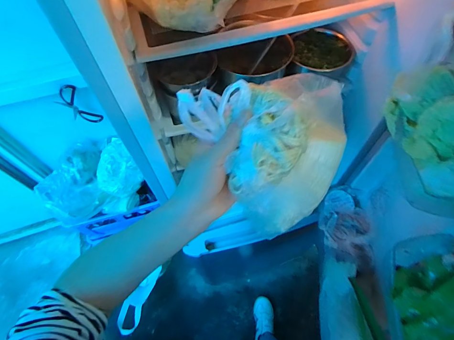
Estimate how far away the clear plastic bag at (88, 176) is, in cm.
107.9
